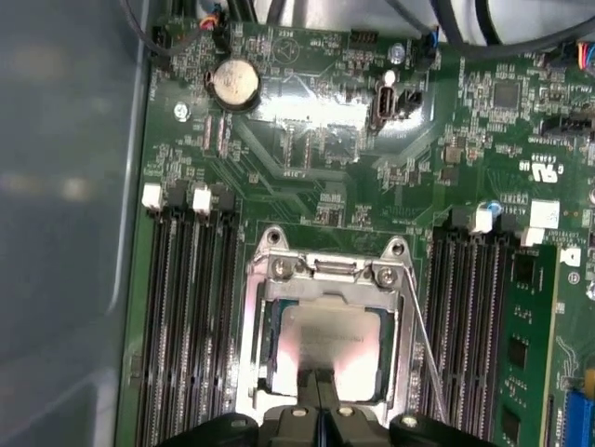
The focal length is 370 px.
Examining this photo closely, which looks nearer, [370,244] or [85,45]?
[85,45]

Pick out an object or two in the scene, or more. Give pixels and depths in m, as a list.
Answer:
- thin lever [424,330]: 0.165 m
- cpu [330,347]: 0.159 m
- green motherboard [307,150]: 0.168 m

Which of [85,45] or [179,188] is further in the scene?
[179,188]

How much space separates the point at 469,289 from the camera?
0.164m

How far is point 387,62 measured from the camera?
0.555 feet

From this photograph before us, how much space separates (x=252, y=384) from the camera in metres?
0.163

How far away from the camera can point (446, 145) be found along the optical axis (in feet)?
0.554

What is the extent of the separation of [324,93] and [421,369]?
0.133 m

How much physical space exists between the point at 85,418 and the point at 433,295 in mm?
156

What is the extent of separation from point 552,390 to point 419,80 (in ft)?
0.510

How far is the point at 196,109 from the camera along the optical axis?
168 millimetres

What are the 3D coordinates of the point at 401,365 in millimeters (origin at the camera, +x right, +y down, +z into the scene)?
(47, 61, 165)

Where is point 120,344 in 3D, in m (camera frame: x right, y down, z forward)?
(-0.079, 0.052, 0.165)

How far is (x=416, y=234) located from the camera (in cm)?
16.8

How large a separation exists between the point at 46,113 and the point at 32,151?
13mm

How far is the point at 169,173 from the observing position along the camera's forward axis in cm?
16.8

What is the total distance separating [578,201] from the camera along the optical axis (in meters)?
0.169
